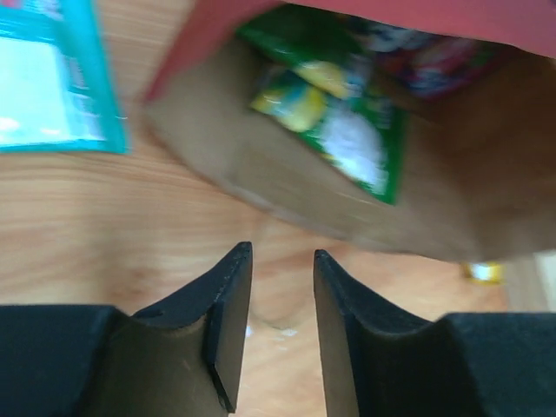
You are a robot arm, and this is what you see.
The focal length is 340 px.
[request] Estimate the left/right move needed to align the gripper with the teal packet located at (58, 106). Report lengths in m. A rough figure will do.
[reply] Should be 0.13 m left.
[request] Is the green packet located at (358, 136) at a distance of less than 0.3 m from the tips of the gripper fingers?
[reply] Yep.
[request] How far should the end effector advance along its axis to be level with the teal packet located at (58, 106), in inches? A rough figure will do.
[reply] About 3 in along the axis.
